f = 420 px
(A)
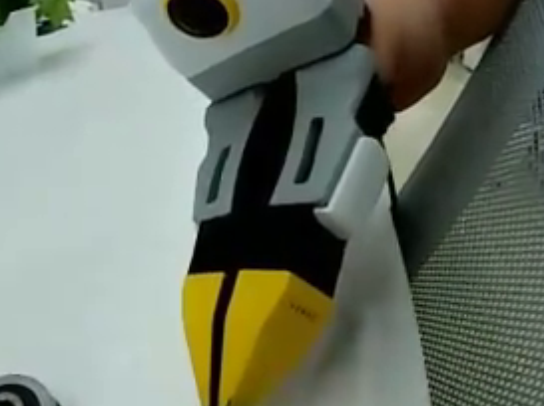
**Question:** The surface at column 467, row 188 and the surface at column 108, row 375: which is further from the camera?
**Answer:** surface at column 467, row 188

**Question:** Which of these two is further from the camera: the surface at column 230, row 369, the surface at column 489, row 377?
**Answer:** surface at column 489, row 377

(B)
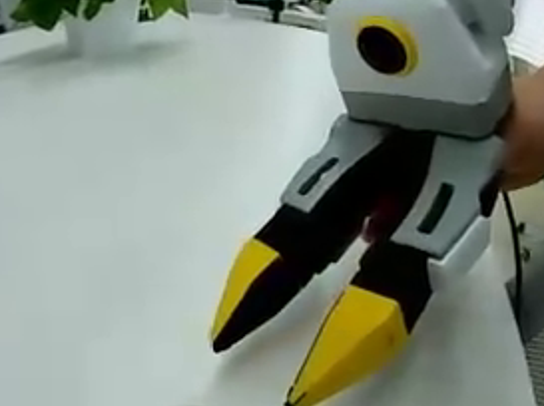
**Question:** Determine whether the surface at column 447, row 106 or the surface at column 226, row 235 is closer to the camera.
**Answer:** surface at column 447, row 106

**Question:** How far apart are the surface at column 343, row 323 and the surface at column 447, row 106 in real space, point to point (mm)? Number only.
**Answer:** 96

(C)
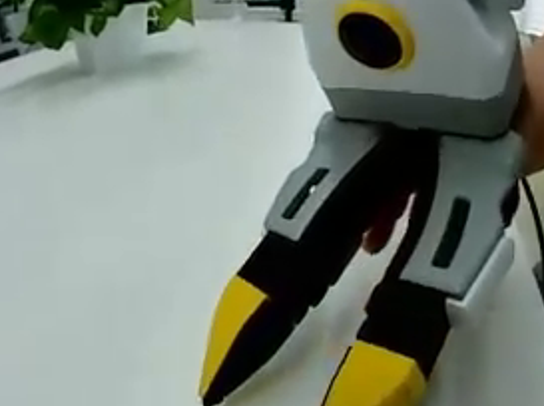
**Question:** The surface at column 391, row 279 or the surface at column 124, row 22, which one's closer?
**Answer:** surface at column 391, row 279

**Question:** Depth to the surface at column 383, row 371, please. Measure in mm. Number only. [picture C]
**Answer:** 112

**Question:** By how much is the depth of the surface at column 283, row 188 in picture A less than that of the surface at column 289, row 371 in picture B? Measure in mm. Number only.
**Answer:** 39

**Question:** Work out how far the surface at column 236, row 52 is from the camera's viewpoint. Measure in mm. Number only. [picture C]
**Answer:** 877

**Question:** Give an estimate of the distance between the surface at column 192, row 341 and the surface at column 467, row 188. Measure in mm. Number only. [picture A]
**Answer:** 184

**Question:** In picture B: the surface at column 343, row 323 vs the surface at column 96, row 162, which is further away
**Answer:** surface at column 96, row 162

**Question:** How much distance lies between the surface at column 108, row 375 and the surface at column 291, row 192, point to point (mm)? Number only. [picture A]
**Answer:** 108

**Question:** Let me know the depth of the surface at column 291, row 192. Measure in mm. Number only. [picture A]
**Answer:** 134

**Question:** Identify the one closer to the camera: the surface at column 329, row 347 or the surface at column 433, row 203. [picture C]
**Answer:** surface at column 433, row 203

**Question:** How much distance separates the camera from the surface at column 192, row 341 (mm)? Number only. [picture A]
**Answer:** 136

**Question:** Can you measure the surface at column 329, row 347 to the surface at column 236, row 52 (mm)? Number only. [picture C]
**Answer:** 804

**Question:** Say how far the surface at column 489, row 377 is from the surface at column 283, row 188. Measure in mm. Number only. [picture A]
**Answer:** 133

